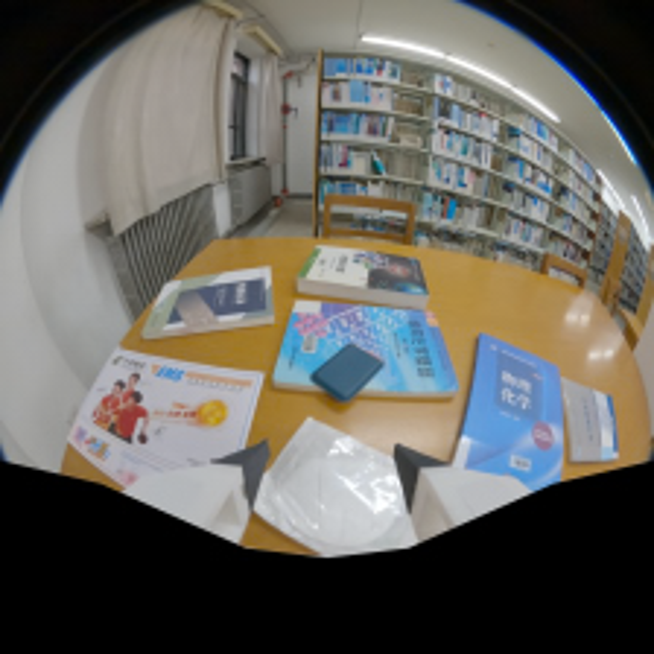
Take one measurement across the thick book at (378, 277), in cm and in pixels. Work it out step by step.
True size ≈ 24.9 cm
Edges: (306, 267), (424, 284)
Size in the image = √((424 − 306)² + (284 − 267)²) = 119 px
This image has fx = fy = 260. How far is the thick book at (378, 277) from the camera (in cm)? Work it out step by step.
Depth = focal length × true size ÷ size in the image = 260 × 24.9 ÷ 119 = 54.4 cm
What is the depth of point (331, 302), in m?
0.486
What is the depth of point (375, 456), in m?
0.259
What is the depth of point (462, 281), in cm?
58.6
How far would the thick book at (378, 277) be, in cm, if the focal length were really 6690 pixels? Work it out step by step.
Depth = focal length × true size ÷ size in the image = 6690 × 24.9 ÷ 119 = 1399.8 cm
